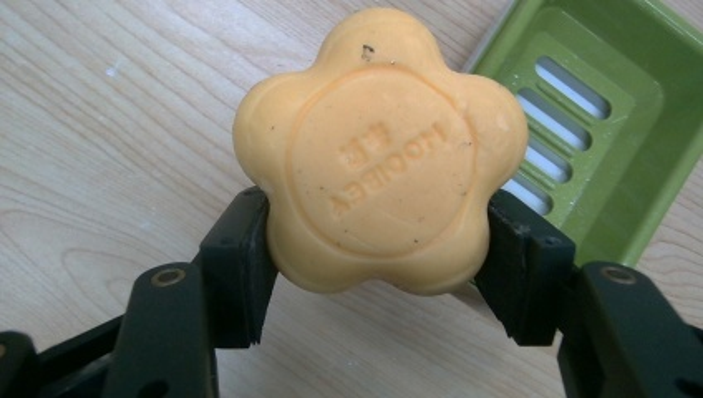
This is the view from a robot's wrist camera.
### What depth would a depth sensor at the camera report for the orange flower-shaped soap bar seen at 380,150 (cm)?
7.1 centimeters

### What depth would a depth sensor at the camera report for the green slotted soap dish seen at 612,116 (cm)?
16.6 centimeters

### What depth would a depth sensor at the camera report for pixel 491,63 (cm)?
13.0 centimeters

